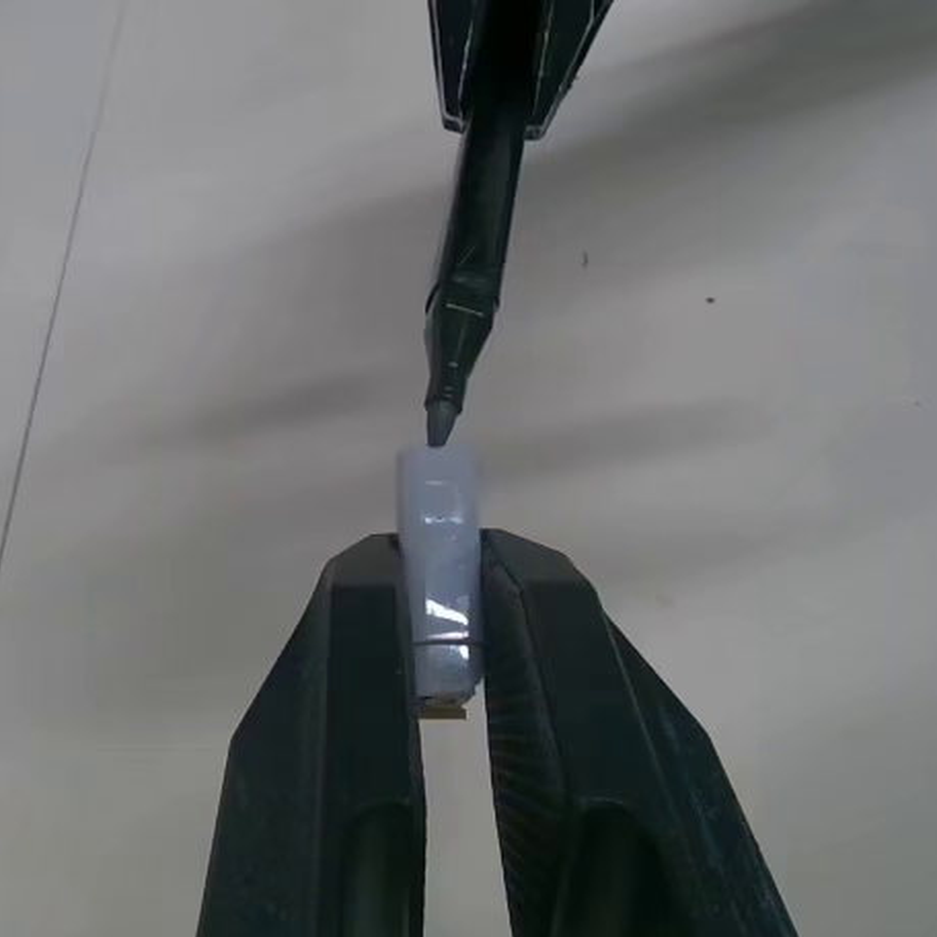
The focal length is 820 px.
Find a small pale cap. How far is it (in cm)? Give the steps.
Pixel: (440, 539)
Opposite edges: (431, 447), (452, 701)
Apparent size = √((452 - 431)² + (701 - 447)²) = 255 px
Real size ≈ 3.1 cm
Distance = focal length × real size / apparent size = 820 × 3.1 / 255 = 10.0 cm
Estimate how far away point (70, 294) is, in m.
0.334
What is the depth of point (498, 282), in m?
0.115
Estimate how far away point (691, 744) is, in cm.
6.5
